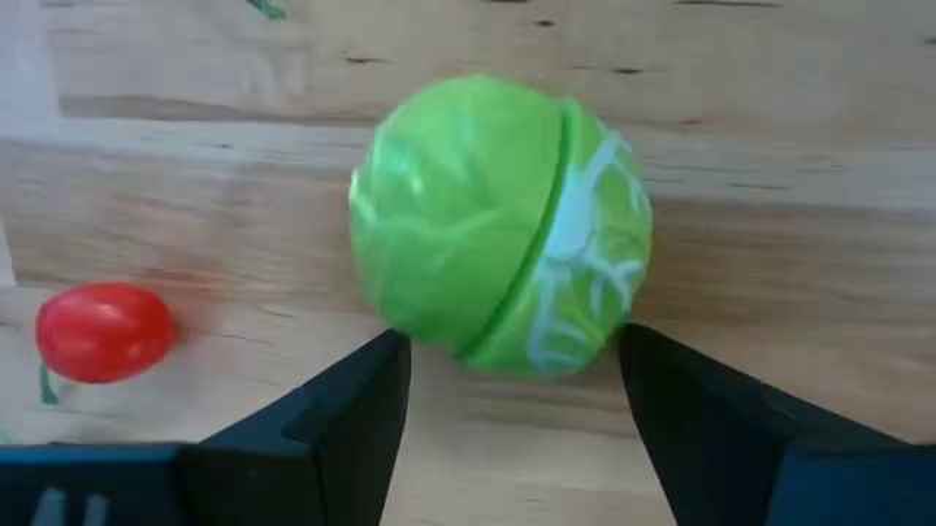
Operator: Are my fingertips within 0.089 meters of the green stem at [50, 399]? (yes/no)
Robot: No
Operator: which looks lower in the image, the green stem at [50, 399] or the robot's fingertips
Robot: The green stem at [50, 399]
